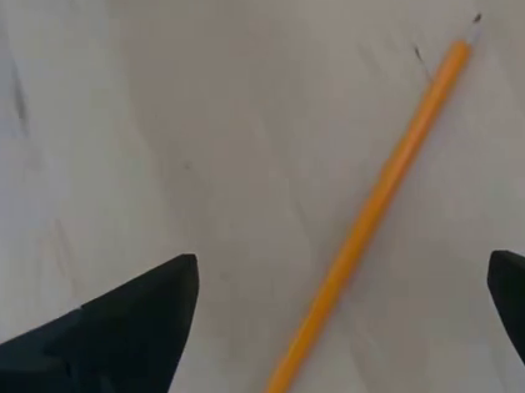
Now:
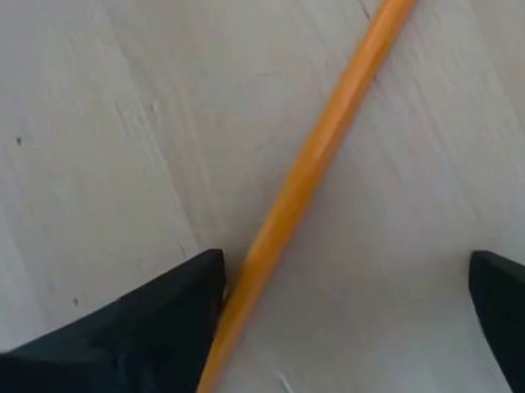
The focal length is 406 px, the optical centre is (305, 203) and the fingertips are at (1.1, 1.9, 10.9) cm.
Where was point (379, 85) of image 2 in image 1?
[436, 128]
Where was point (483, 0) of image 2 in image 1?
[514, 67]
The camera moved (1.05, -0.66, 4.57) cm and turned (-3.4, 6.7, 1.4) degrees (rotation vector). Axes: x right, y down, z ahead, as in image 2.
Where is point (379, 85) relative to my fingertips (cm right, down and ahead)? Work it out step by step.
In image 1: (436, 128)
Lens distortion: small
Corrected for the turn = (436, 128) rotated by (3.4, -6.7, -1.4) degrees = (384, 103)
Parallax in y = 103 - 85 = 18 px
Pixels from centre = 103 - 203 = -100 px
Depth = (focal length × move down - pixels from centre × move ahead) / parallax = (406 × (-0.66) - (-100) × 4.57) / 18 = (-267.96 - (-457)) / 18 = 189.04 / 18 = 10.5 cm
Right of the camera = (x - centre x) × depth / focal length = (379 - 305) × 10.5 / 406 = 1.9 cm
Down from the camera = (y - centre y) × depth / focal length = (85 - 203) × 10.5 / 406 = -3.1 cm
Offset = (right, down, depth) - fingertips = (1.9, -3.1, 10.5) - (1.1, 1.9, 10.9) = (0.8, -5.0, -0.4) cm
If I closed now, would that point be between the fingertips? no
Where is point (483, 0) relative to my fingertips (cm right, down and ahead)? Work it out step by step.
In image 1: (514, 67)
Lens distortion: small
Corrected for the turn = (514, 67) rotated by (3.4, -6.7, -1.4) degrees = (457, 43)
Parallax in y = 43 - 0 = 43 px
Pixels from centre = 43 - 203 = -160 px
Depth = (focal length × move down - pixels from centre × move ahead) / parallax = (406 × (-0.66) - (-160) × 4.57) / 43 = (-267.96 - (-731.2)) / 43 = 463.24 / 43 = 10.8 cm
Right of the camera = (x - centre x) × depth / focal length = (483 - 305) × 10.8 / 406 = 4.7 cm
Down from the camera = (y - centre y) × depth / focal length = (0 - 203) × 10.8 / 406 = -5.4 cm
Offset = (right, down, depth) - fingertips = (4.7, -5.4, 10.8) - (1.1, 1.9, 10.9) = (3.6, -7.3, -0.1) cm
If I closed now, would that point be between the fingertips? no
